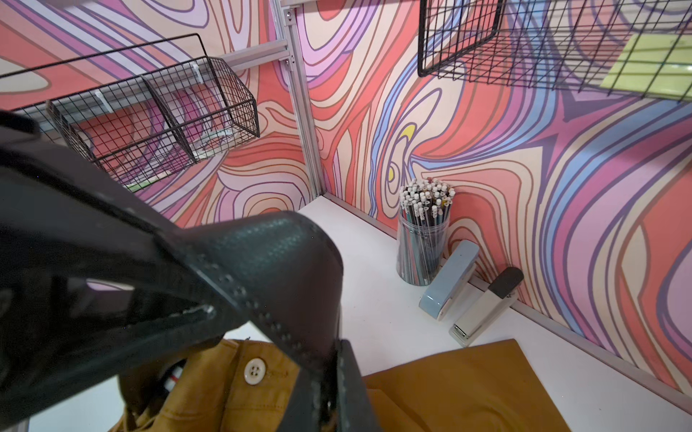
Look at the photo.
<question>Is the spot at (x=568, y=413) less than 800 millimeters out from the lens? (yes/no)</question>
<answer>Yes</answer>
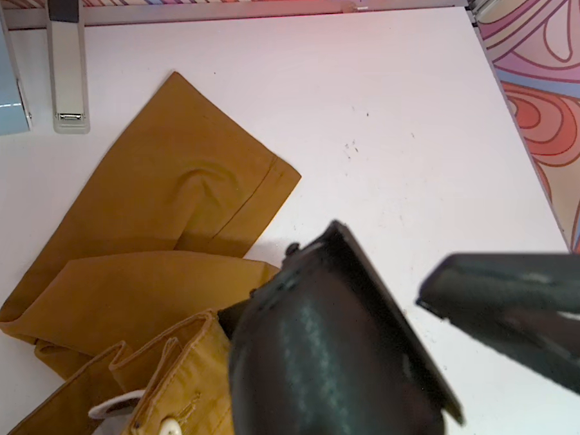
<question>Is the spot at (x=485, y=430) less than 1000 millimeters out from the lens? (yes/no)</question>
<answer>Yes</answer>
